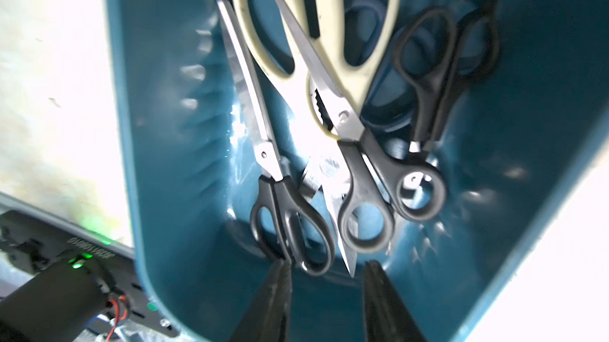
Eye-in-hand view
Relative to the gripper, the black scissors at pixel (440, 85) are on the right.
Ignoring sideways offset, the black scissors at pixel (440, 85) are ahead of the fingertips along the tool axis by 5.3 cm.
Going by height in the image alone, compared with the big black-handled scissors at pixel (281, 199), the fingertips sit lower.
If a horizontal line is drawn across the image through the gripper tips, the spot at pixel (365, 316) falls below it.
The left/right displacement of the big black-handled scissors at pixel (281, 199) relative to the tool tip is 2.3 cm left.
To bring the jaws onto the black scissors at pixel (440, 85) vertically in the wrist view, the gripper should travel 5.6 cm up.
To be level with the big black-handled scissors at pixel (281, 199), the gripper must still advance 5.7 cm.
